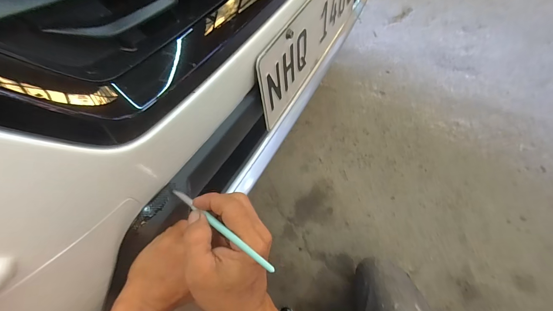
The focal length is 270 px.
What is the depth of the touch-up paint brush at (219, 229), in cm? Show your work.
Edge pixels: (174, 190), (274, 271)
True span across the view ~ 11.8 cm
Span in pixels = sqrt((274 - 174)**2 + (271 - 190)**2) = 129 px
Depth = focal length * true span / span in pixels = 270 * 11.8 / 129 = 24.7 cm
